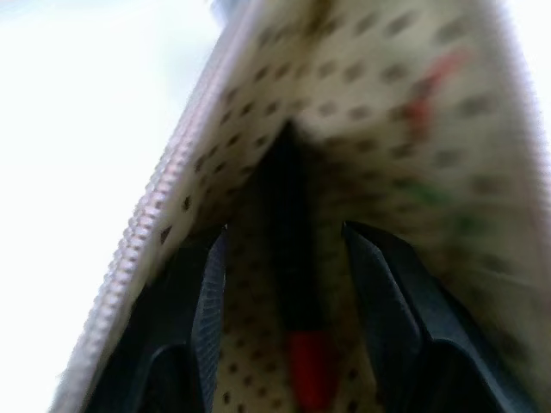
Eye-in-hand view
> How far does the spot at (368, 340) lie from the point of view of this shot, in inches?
around 3.1 in
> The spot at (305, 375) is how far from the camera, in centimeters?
around 12.3 cm
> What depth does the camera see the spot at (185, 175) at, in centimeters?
around 6.9 cm
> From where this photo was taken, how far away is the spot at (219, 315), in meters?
around 0.079 m
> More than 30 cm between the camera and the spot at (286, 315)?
no
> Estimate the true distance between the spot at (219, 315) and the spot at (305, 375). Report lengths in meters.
around 0.062 m
